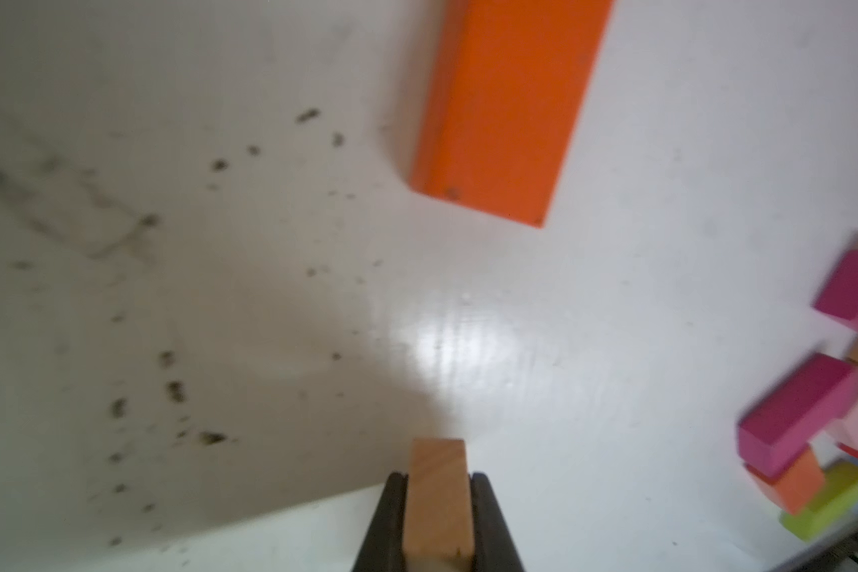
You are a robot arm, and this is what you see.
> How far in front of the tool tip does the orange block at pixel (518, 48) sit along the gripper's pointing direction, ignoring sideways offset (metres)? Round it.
Along the gripper's pointing direction, the orange block at pixel (518, 48) lies ahead of the fingertips by 0.01 m.
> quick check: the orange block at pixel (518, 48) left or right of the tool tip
The orange block at pixel (518, 48) lies to the gripper's right.
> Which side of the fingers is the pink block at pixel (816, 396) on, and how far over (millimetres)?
Laterally, the pink block at pixel (816, 396) lies away from the gripper tips by 182 mm right.
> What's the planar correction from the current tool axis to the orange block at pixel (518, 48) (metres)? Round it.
The sideways and vertical offset from the gripper's axis to the orange block at pixel (518, 48) is 0.01 m right and 0.10 m up.
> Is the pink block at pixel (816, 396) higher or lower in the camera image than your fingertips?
The pink block at pixel (816, 396) is higher in the camera image.
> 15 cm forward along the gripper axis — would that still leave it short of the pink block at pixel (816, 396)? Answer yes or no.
No.
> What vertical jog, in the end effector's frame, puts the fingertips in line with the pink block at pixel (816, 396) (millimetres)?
In the tool frame, the vertical correction needed to align with the pink block at pixel (816, 396) is 24 mm down.
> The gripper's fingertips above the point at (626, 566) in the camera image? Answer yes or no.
Yes.
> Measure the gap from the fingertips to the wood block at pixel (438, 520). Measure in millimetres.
The wood block at pixel (438, 520) sits 28 mm from the gripper's fingertips.
